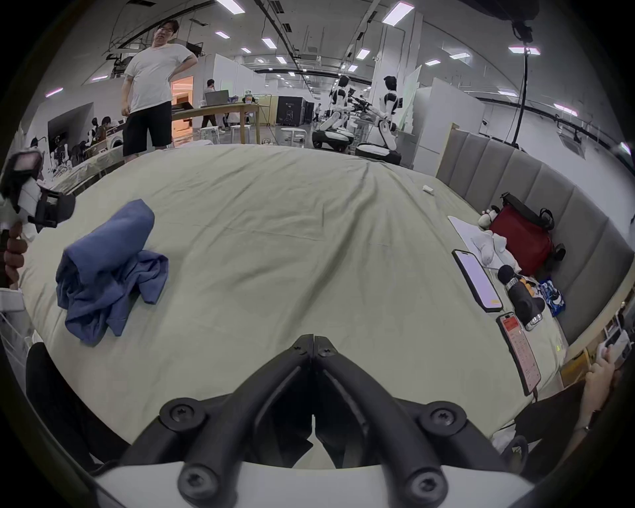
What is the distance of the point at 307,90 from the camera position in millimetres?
5540

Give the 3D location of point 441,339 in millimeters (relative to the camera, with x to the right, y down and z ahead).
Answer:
(160, 110, 193)

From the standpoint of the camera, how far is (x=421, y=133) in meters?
2.231

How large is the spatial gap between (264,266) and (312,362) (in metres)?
0.188

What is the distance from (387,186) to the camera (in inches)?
23.07

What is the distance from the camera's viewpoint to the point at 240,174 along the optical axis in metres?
0.501

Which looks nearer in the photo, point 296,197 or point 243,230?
point 243,230

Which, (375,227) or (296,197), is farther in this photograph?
(296,197)

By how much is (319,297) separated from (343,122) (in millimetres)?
3922

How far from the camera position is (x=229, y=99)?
4.638 feet

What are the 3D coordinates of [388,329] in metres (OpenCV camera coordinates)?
(0.083, 0.090, 0.201)

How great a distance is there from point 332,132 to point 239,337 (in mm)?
3834

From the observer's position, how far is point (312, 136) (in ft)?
10.327

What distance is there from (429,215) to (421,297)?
0.327 m

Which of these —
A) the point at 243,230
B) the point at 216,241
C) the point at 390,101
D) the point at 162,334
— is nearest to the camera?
the point at 162,334

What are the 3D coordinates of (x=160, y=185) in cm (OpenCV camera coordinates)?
(-47.8, -20.9, 41.8)

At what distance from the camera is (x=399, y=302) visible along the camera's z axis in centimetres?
23.3

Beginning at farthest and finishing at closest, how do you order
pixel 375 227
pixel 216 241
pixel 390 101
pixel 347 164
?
pixel 390 101, pixel 347 164, pixel 375 227, pixel 216 241

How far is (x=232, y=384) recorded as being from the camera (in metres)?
0.134

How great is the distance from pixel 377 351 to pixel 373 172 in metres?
0.702

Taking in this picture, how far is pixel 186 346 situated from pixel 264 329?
0.290ft

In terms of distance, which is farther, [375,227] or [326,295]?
[375,227]

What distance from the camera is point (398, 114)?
2.337 metres
